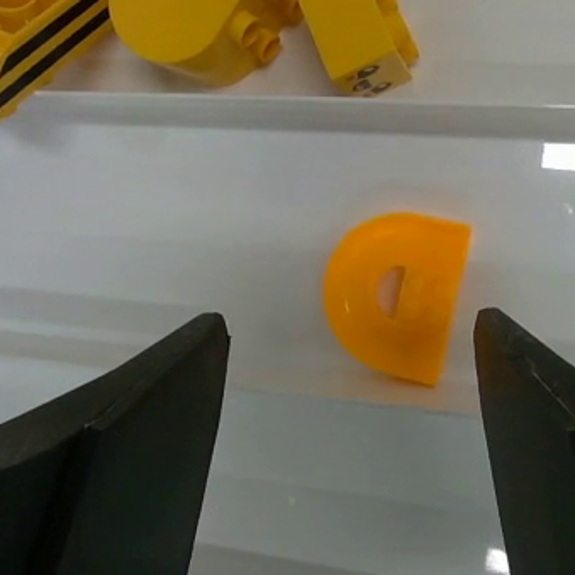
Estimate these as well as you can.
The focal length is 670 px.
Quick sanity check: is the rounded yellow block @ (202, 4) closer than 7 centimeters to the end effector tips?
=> No
